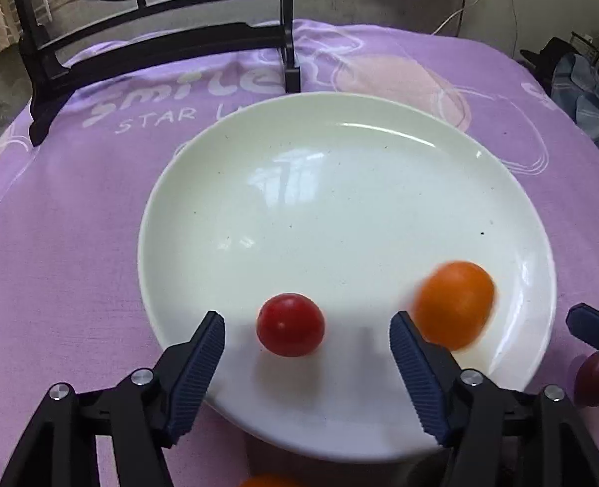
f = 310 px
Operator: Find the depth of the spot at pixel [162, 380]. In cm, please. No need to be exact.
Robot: Depth: 7 cm.
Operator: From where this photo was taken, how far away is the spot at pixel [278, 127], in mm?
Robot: Its depth is about 227 mm.
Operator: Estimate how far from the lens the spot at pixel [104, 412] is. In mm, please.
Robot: The camera is 63 mm from the spot at pixel [104, 412].
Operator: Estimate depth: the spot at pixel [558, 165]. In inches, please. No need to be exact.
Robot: It's about 9 in away.
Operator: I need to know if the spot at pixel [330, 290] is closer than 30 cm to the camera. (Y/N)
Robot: Y
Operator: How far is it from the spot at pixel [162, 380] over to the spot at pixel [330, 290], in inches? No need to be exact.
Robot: Roughly 4 in.
